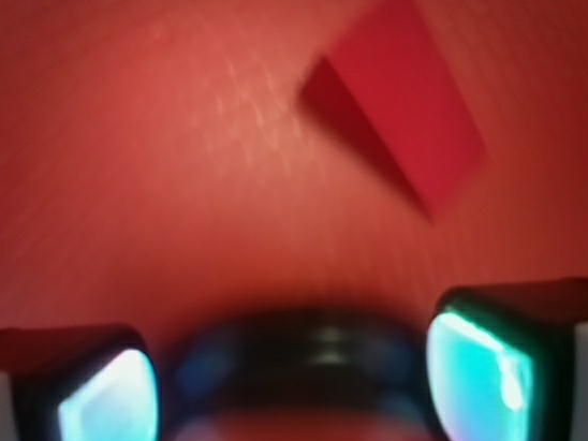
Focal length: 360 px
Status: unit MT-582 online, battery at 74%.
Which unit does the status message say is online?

Unit MT-582

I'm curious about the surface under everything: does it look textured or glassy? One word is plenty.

Textured

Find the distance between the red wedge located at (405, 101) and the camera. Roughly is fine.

12 cm

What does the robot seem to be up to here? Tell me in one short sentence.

It seems to be reaching toward a red block, perhaps to pick it up.

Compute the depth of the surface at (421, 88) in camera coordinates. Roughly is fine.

12 cm

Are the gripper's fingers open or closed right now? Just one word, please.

Open

